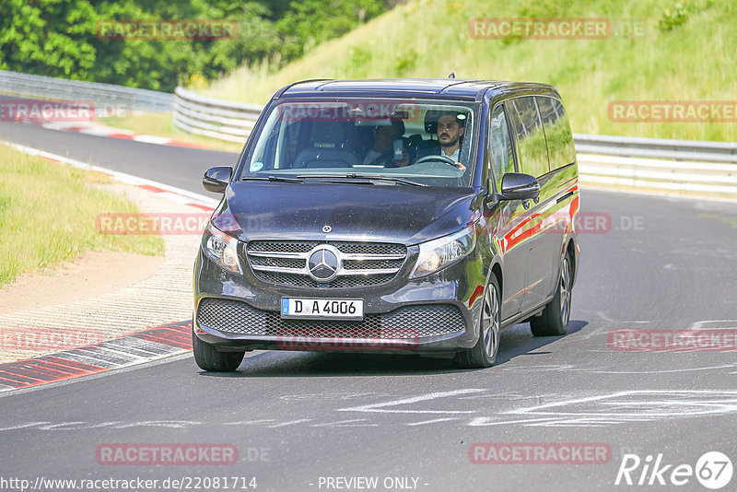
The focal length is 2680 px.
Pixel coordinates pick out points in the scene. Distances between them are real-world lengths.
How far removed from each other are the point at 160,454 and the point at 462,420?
223 centimetres

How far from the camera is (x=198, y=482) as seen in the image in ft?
41.2

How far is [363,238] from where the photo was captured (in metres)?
17.5

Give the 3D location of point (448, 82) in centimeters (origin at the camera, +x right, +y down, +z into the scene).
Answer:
(64, -131, 2148)

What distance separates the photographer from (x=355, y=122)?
65.4 ft

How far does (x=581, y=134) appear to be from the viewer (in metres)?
57.2

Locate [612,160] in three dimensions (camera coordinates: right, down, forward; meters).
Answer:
(5.12, -1.79, 56.28)

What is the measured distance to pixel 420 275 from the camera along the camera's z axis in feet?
57.7

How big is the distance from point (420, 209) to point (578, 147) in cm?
3973

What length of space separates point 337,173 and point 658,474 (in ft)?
22.7

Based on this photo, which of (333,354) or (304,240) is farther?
(333,354)

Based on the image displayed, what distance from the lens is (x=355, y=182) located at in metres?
18.9

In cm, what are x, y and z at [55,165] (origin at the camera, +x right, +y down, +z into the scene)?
(-560, -144, 4800)

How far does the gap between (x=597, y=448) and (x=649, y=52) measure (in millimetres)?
63931

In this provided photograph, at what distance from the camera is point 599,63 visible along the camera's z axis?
256ft

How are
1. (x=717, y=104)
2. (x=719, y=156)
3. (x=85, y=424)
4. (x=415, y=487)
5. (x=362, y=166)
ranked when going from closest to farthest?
(x=415, y=487)
(x=85, y=424)
(x=362, y=166)
(x=719, y=156)
(x=717, y=104)

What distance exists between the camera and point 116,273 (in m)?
29.8

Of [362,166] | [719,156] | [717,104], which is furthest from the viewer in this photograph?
[717,104]

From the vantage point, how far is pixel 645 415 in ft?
50.8

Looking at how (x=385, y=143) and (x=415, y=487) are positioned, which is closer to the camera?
(x=415, y=487)

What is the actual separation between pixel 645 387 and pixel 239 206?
10.2 feet

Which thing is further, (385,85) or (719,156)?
(719,156)

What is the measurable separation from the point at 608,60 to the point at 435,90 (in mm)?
57985
